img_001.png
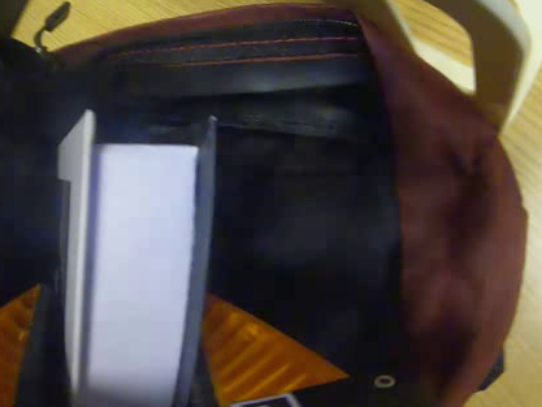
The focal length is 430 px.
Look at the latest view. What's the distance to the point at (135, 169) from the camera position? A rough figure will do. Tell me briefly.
9 cm or so.
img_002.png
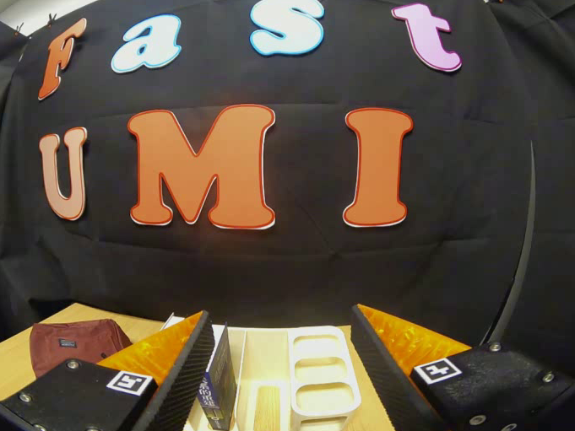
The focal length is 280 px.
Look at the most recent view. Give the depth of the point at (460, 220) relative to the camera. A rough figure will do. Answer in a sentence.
I'd say 61 cm.
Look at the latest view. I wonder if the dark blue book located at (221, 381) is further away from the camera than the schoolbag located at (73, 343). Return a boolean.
False
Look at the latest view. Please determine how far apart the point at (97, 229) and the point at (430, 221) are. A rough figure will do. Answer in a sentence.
I'd say 86 cm.
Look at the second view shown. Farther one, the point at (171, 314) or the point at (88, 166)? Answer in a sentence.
The point at (171, 314) is the more distant one.
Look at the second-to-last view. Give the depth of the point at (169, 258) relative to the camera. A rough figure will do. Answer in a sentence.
It's about 10 cm away.
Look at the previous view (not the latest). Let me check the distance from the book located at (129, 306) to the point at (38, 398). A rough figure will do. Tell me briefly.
Roughly 3 cm.
